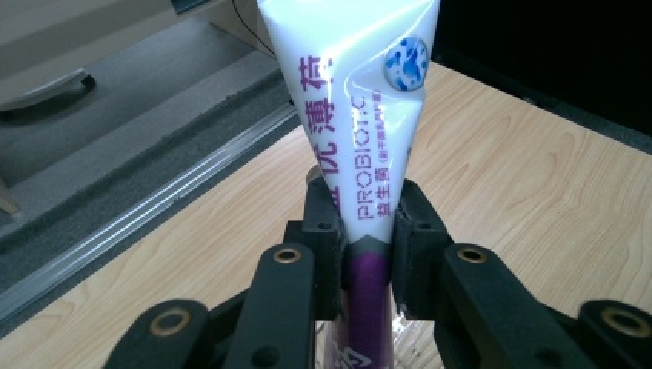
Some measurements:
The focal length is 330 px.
### Estimate how far from the lens the white-and-purple toothpaste tube is.
79 mm

### depth from camera for the spot at pixel column 551, row 229
304 mm

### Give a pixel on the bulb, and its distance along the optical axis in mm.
no bulb visible

### is the spot at pixel column 149, row 192 further away than 3000 mm from cam
Answer yes or no.
no

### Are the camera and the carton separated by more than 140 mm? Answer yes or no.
carton not found

